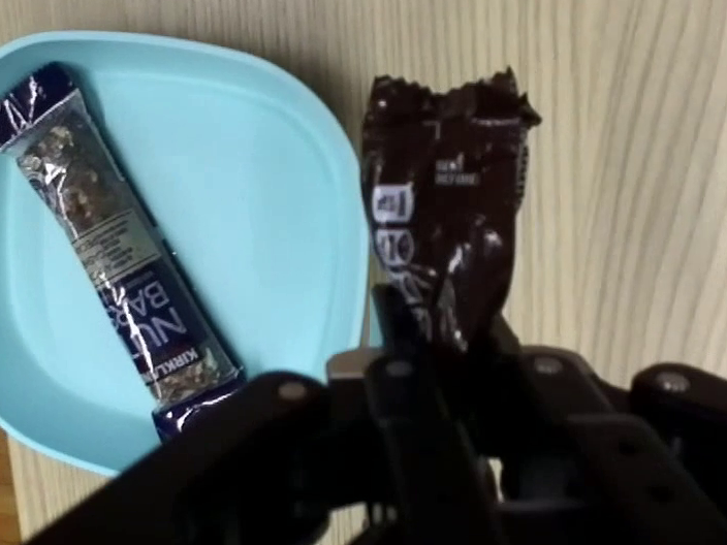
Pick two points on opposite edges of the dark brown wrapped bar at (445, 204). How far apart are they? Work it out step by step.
Actual size ≈ 2.7 cm
Edges: (364, 191), (516, 216)
Size in pixels = √((516 - 364)² + (216 - 191)²) = 154 px
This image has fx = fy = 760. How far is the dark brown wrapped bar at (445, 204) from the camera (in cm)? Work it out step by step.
Distance = focal length · actual size / size in pixels = 760 · 2.7 / 154 = 13.3 cm
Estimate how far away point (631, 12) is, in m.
0.266
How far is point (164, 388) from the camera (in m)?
0.319
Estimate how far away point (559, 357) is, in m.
0.132
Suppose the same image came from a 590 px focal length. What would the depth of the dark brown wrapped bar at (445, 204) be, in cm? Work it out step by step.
Distance = focal length · actual size / size in pixels = 590 · 2.7 / 154 = 10.3 cm
